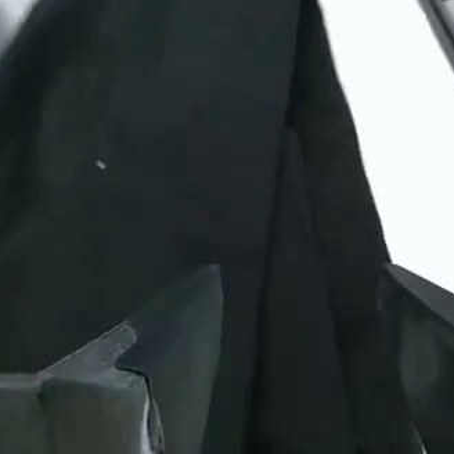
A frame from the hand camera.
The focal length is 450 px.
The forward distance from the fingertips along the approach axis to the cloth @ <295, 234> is 13 centimeters.
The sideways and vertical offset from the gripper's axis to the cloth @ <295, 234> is 1 centimeter to the right and 4 centimeters down.
